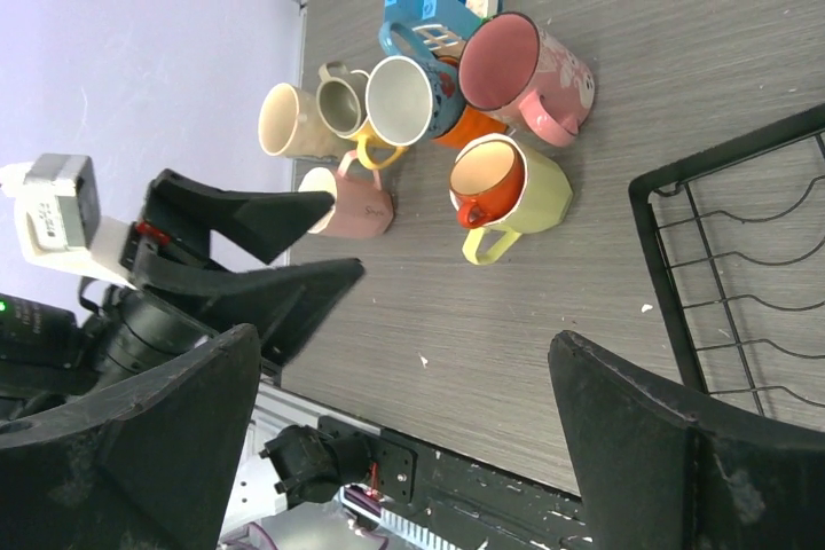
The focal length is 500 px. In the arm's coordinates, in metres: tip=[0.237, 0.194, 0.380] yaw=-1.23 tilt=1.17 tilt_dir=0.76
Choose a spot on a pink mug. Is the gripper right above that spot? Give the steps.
Pink mug: at (525, 79)
Where the gripper would land: (706, 341)
Error right in the image ~ -0.096 m
Error up in the image ~ 0.221 m
Image right, in the arm's axes = (cos(yaw), sin(yaw)) = (cos(-1.23), sin(-1.23)) = (0.334, -0.942)
Image up, in the arm's axes = (-sin(yaw), cos(yaw)) = (0.942, 0.334)
Move = error right * image right + error up * image up = -0.096 * (0.334, -0.942) + 0.221 * (0.942, 0.334) = (0.176, 0.164) m
Goal = tip + move = (0.237, 0.194) + (0.176, 0.164) = (0.413, 0.358) m
Length of the move = sqrt(0.176**2 + 0.164**2) = 0.241 m
Lined up (within 0.02 m)? 0.241 >= 0.02, so no
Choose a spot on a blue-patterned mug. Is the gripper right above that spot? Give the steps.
Blue-patterned mug: at (414, 97)
Where the gripper would land: (706, 341)
Error right in the image ~ -0.201 m
Error up in the image ~ 0.232 m
Image right, in the arm's axes = (cos(yaw), sin(yaw)) = (cos(-1.23), sin(-1.23)) = (0.334, -0.942)
Image up, in the arm's axes = (-sin(yaw), cos(yaw)) = (0.942, 0.334)
Move = error right * image right + error up * image up = -0.201 * (0.334, -0.942) + 0.232 * (0.942, 0.334) = (0.151, 0.267) m
Goal = tip + move = (0.237, 0.194) + (0.151, 0.267) = (0.388, 0.461) m
Length of the move = sqrt(0.151**2 + 0.267**2) = 0.307 m
Lined up (within 0.02 m)? 0.307 >= 0.02, so no
